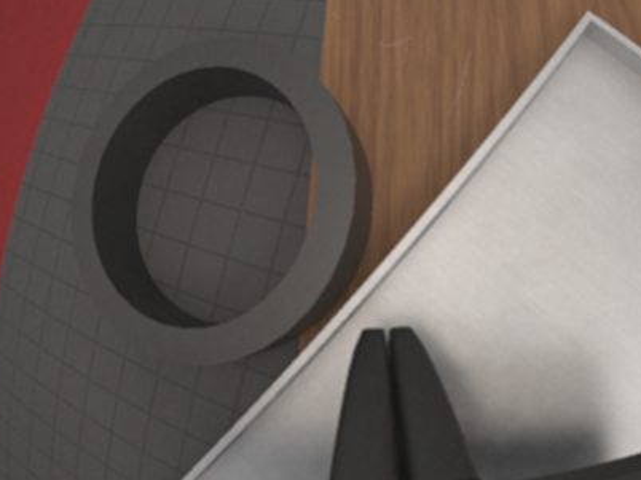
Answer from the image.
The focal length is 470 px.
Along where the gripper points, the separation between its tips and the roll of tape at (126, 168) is 0.057m.
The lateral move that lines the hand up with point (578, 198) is 0.055m right.
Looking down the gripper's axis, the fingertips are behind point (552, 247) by 0.015m.
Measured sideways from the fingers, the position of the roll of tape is 0.084m left.
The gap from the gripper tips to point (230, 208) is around 0.067m.
